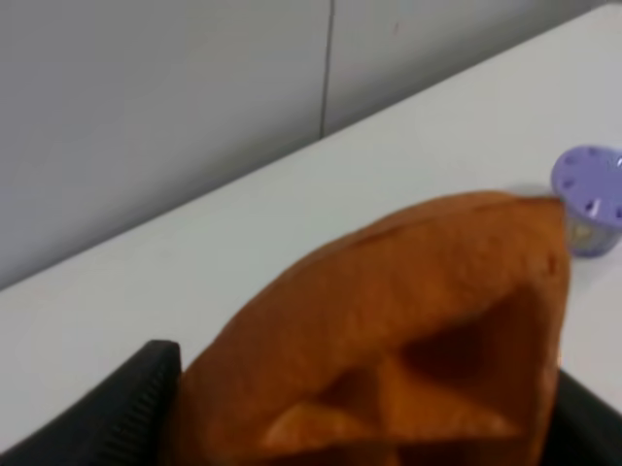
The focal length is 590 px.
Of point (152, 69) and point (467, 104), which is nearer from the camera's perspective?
point (152, 69)

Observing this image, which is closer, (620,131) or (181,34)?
(181,34)

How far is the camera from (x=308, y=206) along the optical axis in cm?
49.7

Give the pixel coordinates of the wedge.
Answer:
(408, 331)

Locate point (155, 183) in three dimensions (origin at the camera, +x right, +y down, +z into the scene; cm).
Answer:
(-12.2, -3.6, 47.2)

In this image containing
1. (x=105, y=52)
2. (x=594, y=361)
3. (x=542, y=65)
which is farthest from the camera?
(x=542, y=65)

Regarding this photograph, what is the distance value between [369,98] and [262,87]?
0.144 metres

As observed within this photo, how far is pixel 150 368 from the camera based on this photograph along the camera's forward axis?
99mm

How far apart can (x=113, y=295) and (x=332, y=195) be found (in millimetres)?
194

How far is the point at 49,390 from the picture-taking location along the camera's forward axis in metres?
0.386

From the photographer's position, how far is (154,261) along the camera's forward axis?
1.479ft

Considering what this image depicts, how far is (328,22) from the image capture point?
0.470 m

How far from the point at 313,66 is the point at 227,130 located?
9.0cm

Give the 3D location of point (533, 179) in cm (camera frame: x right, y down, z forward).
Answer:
(19.6, -4.4, 52.2)

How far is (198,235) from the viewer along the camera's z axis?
47.2 centimetres

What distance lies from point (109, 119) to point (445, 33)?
0.347m

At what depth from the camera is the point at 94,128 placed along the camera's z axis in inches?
15.67

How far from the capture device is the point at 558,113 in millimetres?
572
